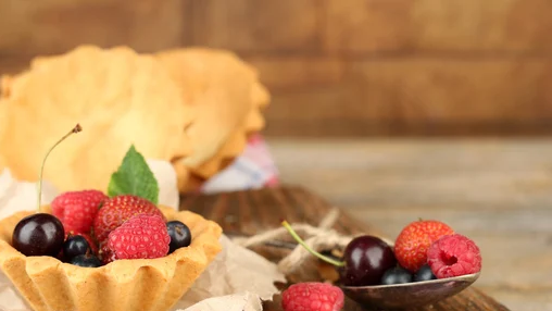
I need the actual distance from the dark red cherry at 366,261 to the dark metal spoon at 409,293, not the on-screen one. Use centimeters. 2.5 centimeters
How far back from the lens is the berry tart, in centimeters? 59.9 centimeters
Okay, the spot at 163,88 versus the dark metal spoon: which one's closer to the camera? the dark metal spoon
Is the dark red cherry at 366,261 or the spot at 504,251 the nearer one? the dark red cherry at 366,261
What's the z-distance of the golden pastry crust at 110,281 from the camera, in centimeters? 57.7 centimeters
Not the pixel distance, the real one: how far is the berry tart at 105,249 from the golden pastry crust at 110,281, in centimeters? 2.5 centimeters
Distance of the spot at 146,139 from the lens, in centimeters? 74.3 centimeters
